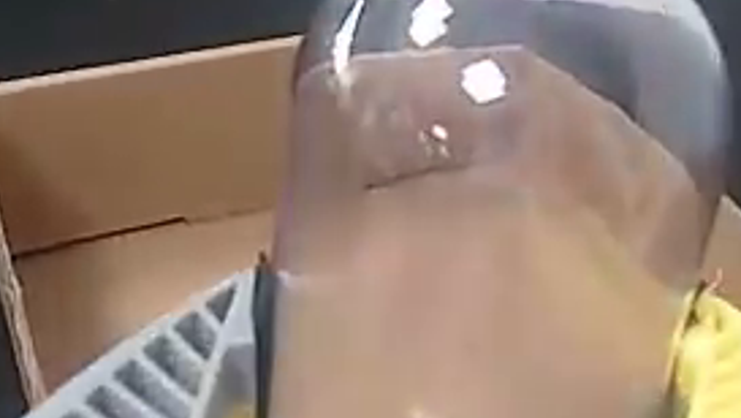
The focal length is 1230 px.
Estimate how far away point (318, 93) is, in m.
0.11
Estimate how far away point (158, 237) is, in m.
0.35
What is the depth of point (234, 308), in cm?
11.6
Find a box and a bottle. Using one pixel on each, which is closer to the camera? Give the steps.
Box: pixel (128, 175), depth ≈ 33.8 cm
Bottle: pixel (495, 218), depth ≈ 10.2 cm
Compare the depths: 10.2 < 33.8
Answer: bottle
